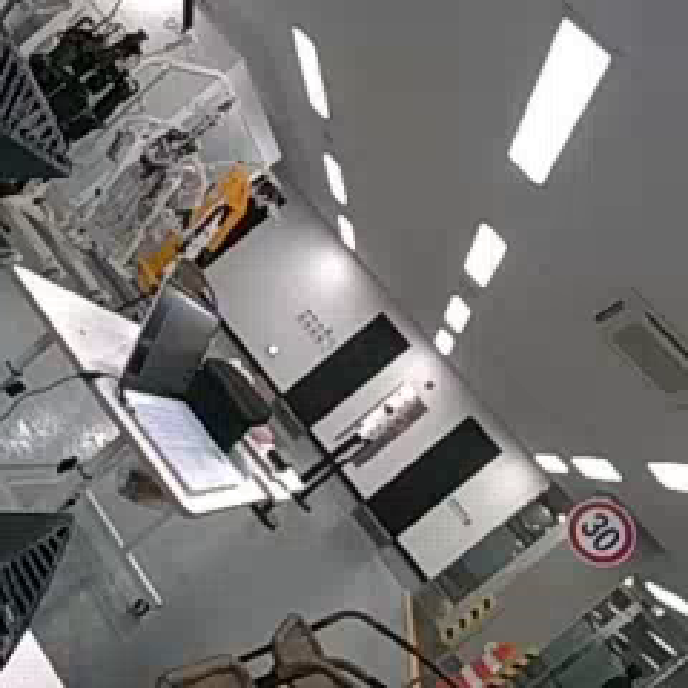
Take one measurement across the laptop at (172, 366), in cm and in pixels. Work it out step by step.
True size ≈ 39.1 cm
Endpoints: (160, 286), (191, 490)
Apparent size = sqrt((191 - 160)^2 + (490 - 286)^2) = 206 px
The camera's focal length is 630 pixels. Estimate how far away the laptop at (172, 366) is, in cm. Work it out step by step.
Depth = focal length * true size / apparent size = 630 * 39.1 / 206 = 119.6 cm
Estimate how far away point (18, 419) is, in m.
2.411
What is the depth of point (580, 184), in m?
3.379
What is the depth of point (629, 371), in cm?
440.9
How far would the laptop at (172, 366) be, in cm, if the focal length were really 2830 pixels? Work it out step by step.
Depth = focal length * true size / apparent size = 2830 * 39.1 / 206 = 537.2 cm
